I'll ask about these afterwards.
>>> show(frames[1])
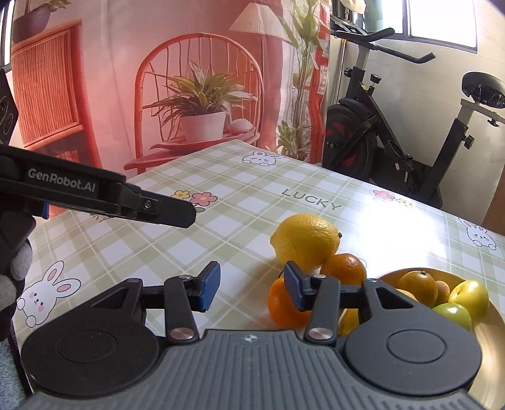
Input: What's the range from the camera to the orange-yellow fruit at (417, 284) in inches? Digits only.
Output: 5.8
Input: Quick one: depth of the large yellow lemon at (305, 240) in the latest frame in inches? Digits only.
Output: 7.5
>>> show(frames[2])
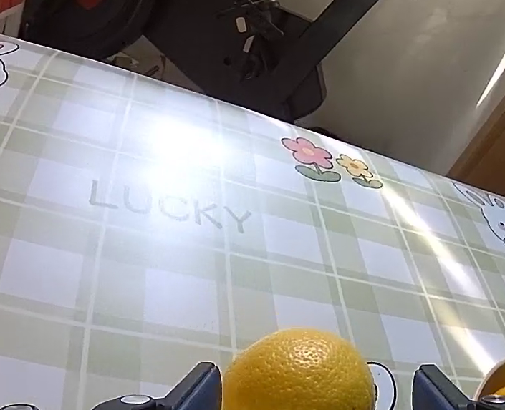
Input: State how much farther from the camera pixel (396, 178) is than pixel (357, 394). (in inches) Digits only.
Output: 9.5
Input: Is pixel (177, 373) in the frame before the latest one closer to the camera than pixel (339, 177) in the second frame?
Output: Yes.
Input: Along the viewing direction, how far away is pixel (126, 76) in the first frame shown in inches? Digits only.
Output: 17.8
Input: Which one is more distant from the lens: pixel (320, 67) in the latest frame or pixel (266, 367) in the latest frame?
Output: pixel (320, 67) in the latest frame
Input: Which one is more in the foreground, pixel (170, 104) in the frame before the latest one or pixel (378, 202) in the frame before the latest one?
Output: pixel (378, 202) in the frame before the latest one
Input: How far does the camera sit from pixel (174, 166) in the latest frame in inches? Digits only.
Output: 11.9
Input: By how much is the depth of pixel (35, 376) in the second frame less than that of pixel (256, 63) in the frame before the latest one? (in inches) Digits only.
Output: 17.6
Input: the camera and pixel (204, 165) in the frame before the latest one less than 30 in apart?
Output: Yes.
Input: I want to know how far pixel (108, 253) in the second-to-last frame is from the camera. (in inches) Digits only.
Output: 9.3
